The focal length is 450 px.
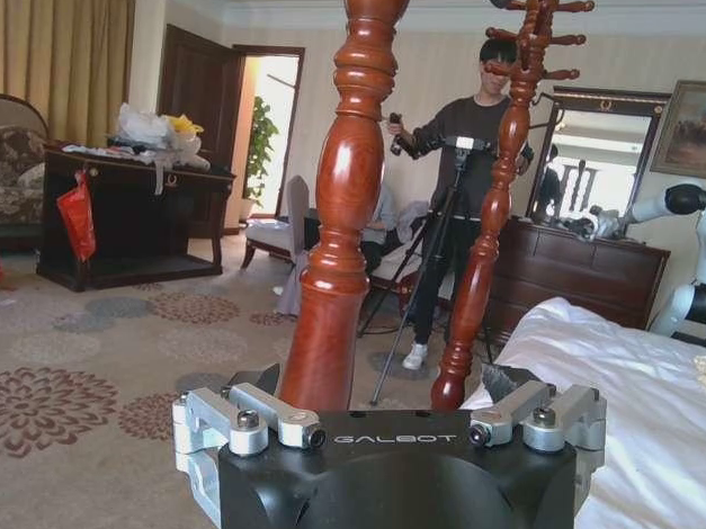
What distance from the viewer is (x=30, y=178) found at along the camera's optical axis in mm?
3301

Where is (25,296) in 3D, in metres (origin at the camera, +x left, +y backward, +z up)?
(1.785, -2.414, -0.175)

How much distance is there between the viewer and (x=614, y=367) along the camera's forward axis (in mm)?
1066

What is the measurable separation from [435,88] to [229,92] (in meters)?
2.26

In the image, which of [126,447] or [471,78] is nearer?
[126,447]

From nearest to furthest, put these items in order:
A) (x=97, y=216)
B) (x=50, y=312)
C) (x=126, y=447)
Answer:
(x=126, y=447), (x=50, y=312), (x=97, y=216)

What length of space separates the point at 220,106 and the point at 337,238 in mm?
4727

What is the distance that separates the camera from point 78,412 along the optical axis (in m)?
1.53

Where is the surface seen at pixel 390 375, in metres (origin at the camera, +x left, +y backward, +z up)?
(-0.195, -2.313, -0.581)

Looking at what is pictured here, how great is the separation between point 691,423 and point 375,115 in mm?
824

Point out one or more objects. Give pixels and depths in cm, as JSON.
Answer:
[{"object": "red wooden post", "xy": [339, 220], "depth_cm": 53.0}]

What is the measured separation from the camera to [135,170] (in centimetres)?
274.5

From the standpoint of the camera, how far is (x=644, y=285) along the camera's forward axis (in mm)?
2761

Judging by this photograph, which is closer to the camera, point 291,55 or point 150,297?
point 150,297

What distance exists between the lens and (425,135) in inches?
96.74

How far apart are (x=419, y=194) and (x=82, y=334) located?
108.98 inches

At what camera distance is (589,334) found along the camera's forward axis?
52.38 inches

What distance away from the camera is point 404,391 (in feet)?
7.08
